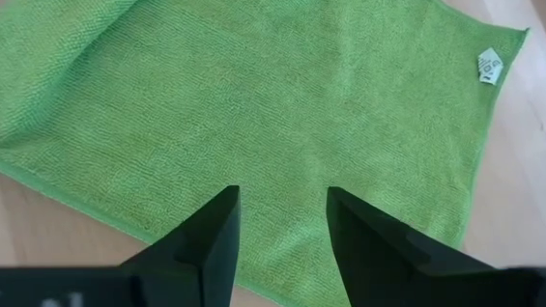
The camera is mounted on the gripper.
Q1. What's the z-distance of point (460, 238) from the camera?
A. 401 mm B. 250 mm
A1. B.

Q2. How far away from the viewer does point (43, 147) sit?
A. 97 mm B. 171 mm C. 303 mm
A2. B.

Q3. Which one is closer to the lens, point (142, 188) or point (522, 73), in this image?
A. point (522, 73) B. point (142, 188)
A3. B.

